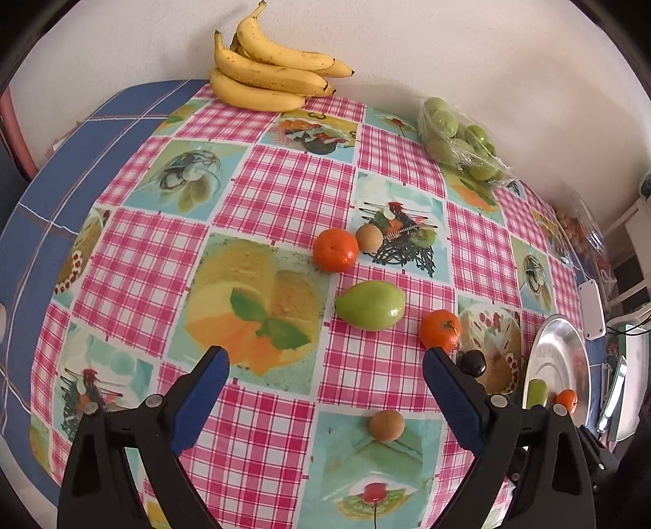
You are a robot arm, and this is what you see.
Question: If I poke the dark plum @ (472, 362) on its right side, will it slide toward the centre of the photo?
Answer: Yes

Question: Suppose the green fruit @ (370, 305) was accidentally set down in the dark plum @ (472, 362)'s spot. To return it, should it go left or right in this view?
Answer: Left

